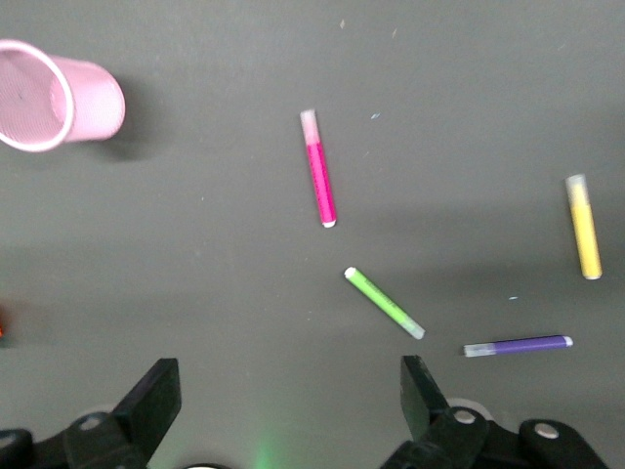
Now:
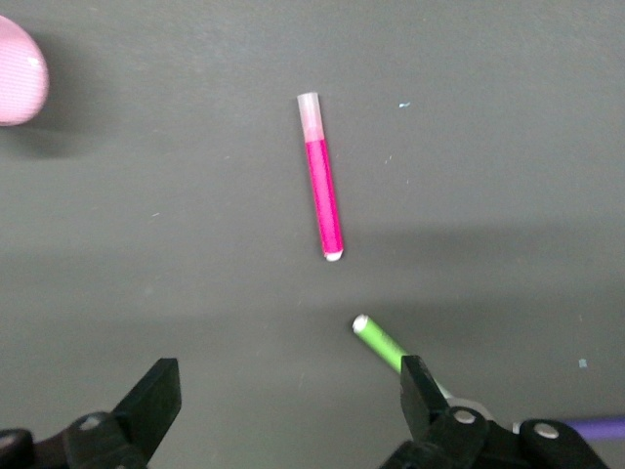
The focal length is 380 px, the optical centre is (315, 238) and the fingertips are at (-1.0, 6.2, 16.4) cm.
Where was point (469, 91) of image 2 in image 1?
[423, 103]
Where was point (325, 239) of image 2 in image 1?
[323, 213]
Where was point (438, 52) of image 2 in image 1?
[400, 76]
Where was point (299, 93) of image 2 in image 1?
[301, 110]
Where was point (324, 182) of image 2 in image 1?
[320, 173]
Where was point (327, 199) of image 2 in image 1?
[323, 185]
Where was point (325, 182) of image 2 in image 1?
[321, 173]
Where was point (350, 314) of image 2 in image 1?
[342, 265]
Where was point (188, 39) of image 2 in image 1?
[223, 74]
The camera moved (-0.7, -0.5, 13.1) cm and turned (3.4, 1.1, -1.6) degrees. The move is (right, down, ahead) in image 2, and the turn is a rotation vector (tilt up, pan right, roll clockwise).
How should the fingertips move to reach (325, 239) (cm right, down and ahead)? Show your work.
Match in image 1: (323, 213)
Lens distortion: small
Corrected for the turn = (323, 213) rotated by (-3.4, -1.1, 1.6) degrees = (316, 236)
Shift in x = 316 - 325 = -9 px, too small to triangulate
Depth ≈ 31.4 cm
Right of the camera = (x - centre x) * depth / focal length = (325 - 315) * 31.4 / 380 = 0.8 cm
Down from the camera = (y - centre y) * depth / focal length = (239 - 238) * 31.4 / 380 = 0.1 cm
Offset = (right, down, depth) - fingertips = (0.8, 0.1, 31.4) - (-1.0, 6.2, 16.4) = (1.8, -6.1, 15.0) cm
Between the fingers? no
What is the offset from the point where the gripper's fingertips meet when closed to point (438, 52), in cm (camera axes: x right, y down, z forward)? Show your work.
Match in image 1: (400, 76)
Lens distortion: small
Corrected for the turn = (400, 76) rotated by (-3.4, -1.1, 1.6) degrees = (395, 105)
Shift in y = 105 - 52 = 53 px
Pixels from centre = 105 - 238 = -133 px
Depth = (focal length * move down - pixels from centre * move ahead) / shift = (380 * (-0.5) - (-133) * 13.1) / 53 = (-190 - (-1742.3)) / 53 = 1552.3 / 53 = 29.3 cm
Right of the camera ≈ 9.6 cm
Down from the camera ≈ -14.5 cm
Offset = (right, down, depth) - fingertips = (9.6, -14.5, 29.3) - (-1.0, 6.2, 16.4) = (10.6, -20.7, 12.9) cm
Between the fingers? no
